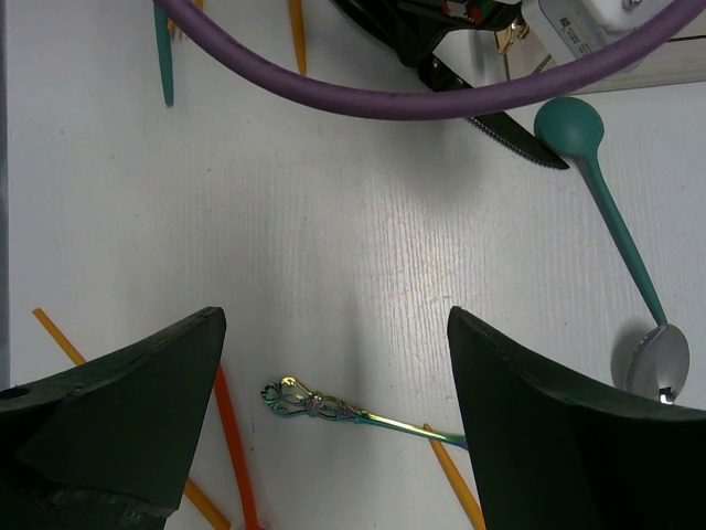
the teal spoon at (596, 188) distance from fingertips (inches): 9.2
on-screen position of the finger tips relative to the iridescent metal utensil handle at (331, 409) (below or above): above
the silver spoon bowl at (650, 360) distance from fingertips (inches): 8.9
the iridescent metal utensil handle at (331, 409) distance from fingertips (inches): 5.8
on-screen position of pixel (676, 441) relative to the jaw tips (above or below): below
